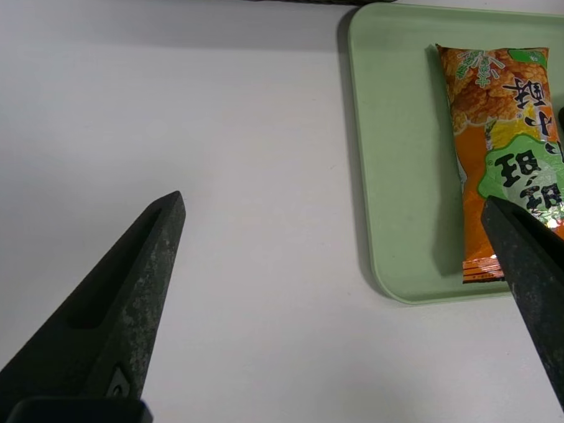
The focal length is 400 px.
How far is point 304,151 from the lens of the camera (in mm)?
337

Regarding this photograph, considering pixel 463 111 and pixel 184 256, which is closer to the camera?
pixel 184 256

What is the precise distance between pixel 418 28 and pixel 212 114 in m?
0.21

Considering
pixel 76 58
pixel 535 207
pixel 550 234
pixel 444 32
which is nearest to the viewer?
pixel 550 234

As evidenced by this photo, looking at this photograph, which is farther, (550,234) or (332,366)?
(332,366)

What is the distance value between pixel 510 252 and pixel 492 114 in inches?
9.77

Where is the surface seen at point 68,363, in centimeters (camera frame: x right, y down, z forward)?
(-3.6, 2.6, 6.9)

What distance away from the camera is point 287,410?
0.30m

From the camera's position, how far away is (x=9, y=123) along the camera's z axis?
1.009 ft

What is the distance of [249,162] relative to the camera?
32.8 centimetres

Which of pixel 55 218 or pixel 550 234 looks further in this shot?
pixel 55 218

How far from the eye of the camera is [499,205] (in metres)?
0.12

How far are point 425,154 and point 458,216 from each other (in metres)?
0.06

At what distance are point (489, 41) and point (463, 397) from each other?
1.083 ft

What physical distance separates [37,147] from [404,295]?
307mm

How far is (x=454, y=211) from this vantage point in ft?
1.13

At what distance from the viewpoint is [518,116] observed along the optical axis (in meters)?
0.30

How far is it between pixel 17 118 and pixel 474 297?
1.267 ft

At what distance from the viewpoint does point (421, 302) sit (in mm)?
313

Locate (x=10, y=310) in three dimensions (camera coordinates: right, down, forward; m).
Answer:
(-0.188, 0.069, 0.284)

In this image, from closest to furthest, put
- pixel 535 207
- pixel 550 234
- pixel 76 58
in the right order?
pixel 550 234, pixel 535 207, pixel 76 58

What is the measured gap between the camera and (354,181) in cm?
33.8

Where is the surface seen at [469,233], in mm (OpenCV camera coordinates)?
(152, 18, 316)
